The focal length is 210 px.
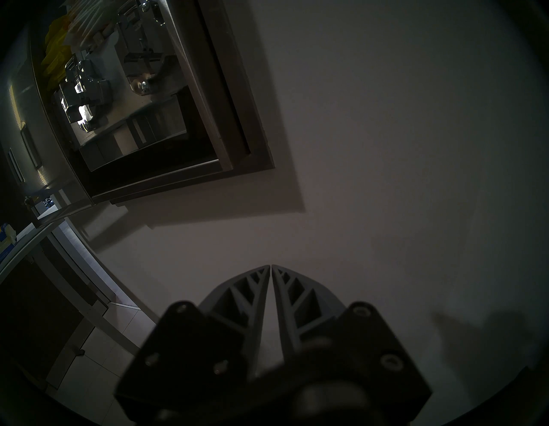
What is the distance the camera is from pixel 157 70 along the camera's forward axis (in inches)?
7.20

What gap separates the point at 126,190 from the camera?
0.911 ft

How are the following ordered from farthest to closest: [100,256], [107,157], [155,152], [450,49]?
[100,256] → [107,157] → [155,152] → [450,49]

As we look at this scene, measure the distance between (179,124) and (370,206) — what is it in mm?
244

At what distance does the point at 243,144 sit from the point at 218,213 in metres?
0.127

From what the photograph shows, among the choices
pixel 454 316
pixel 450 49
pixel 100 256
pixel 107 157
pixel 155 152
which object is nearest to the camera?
pixel 450 49

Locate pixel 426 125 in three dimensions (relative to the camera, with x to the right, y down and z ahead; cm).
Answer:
(15.9, -8.8, 19.0)

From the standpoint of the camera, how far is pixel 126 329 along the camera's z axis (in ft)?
4.536

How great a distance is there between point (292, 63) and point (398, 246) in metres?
0.263

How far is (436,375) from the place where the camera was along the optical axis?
1.401 feet

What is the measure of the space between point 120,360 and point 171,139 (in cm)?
168.4

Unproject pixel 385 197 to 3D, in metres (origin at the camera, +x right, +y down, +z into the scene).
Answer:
(0.139, -0.017, 0.243)

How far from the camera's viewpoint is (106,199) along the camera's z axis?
11.84 inches

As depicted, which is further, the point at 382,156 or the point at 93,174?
the point at 93,174

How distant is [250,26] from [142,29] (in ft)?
0.342

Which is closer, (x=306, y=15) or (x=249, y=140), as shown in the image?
(x=306, y=15)

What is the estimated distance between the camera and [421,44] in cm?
15.2

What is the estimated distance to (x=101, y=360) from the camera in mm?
1169

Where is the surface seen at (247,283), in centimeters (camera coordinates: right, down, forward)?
(-1.1, 3.5, 10.0)

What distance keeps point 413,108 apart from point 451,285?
11.04 inches

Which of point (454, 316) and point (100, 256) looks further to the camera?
point (100, 256)

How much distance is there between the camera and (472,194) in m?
0.210

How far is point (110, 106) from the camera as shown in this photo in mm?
224
